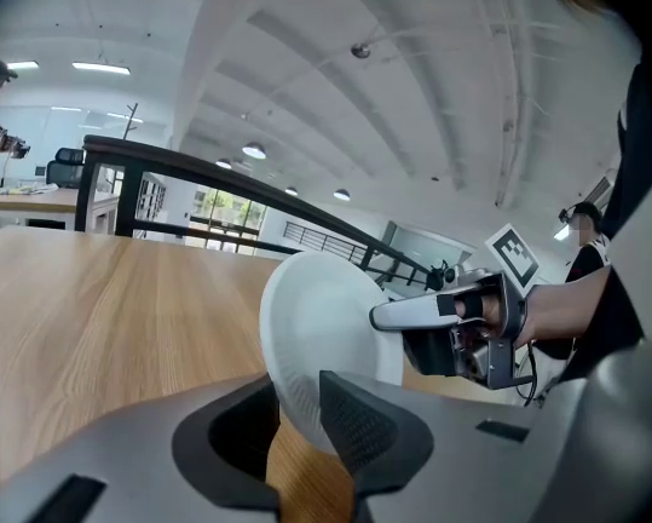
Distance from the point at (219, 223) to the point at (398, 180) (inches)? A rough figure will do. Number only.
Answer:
254
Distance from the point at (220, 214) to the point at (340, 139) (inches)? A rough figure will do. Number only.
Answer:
191
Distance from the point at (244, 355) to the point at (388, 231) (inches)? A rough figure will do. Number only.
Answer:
266
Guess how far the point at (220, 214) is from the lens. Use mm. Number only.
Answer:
6169
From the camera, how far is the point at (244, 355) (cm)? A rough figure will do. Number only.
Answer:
17
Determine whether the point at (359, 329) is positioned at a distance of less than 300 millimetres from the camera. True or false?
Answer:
True
